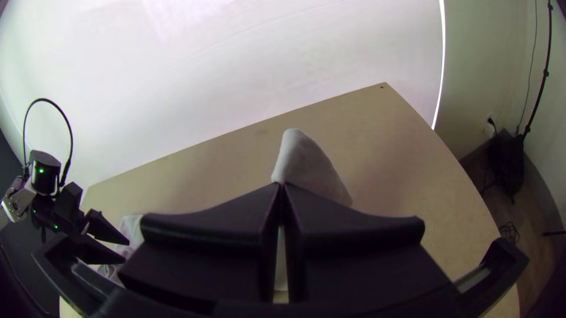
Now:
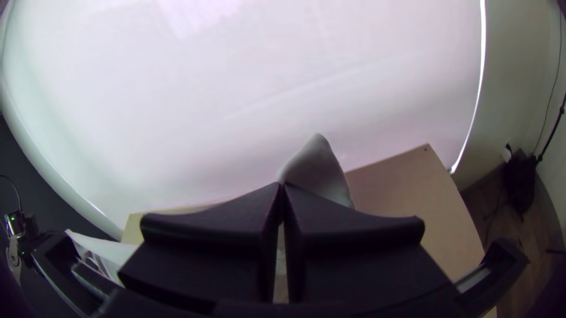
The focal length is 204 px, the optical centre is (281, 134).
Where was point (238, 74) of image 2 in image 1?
[173, 7]
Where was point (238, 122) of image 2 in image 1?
[173, 56]
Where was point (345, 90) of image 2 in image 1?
[275, 17]
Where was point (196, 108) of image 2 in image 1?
[138, 45]
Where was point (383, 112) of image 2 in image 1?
[324, 43]
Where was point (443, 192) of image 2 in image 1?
[406, 123]
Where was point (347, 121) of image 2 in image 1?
[282, 51]
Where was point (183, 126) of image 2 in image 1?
[126, 66]
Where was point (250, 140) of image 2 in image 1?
[185, 76]
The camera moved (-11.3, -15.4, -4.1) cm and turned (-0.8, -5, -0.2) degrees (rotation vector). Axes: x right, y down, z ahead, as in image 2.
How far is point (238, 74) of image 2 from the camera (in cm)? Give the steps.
Match in image 1: (173, 7)
Lens distortion: too large to triangulate
Depth ≈ 37.2 cm
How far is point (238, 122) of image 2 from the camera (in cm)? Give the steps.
Match in image 1: (173, 56)
Lens distortion: too large to triangulate
Depth ≈ 43.9 cm
